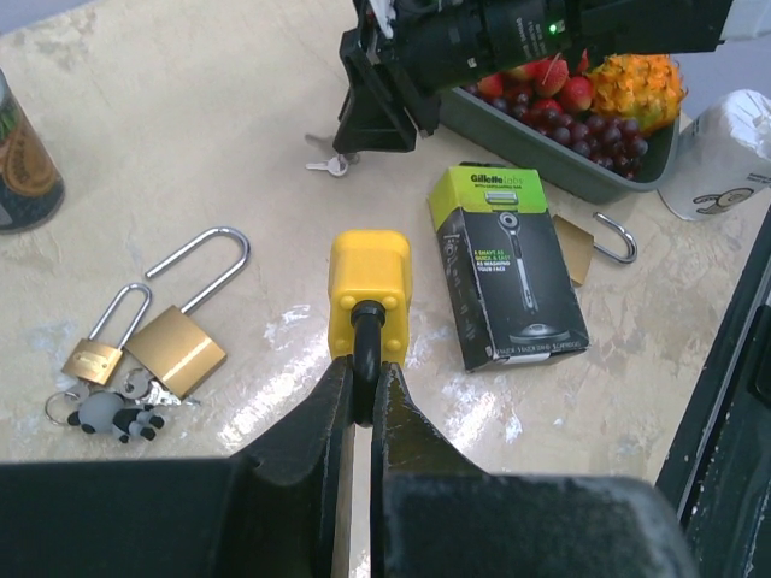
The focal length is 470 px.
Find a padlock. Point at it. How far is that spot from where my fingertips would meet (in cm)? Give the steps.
Where the fingertips would meet: at (367, 370), depth: about 14.8 cm
Padlock: at (92, 361), depth: about 32.0 cm
Forward = object depth - fingertip depth = 32.0 - 14.8 = 17.2 cm
Right of the fingertips: about -19.9 cm
Down from the fingertips: about 2.3 cm
Total distance = sqrt(forward^2 + right^2 + down^2) = sqrt(17.2^2 + (-19.9)^2 + 2.3^2) = 26.4 cm
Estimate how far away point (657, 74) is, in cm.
50.4
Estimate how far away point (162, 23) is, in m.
0.46
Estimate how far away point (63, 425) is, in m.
0.31
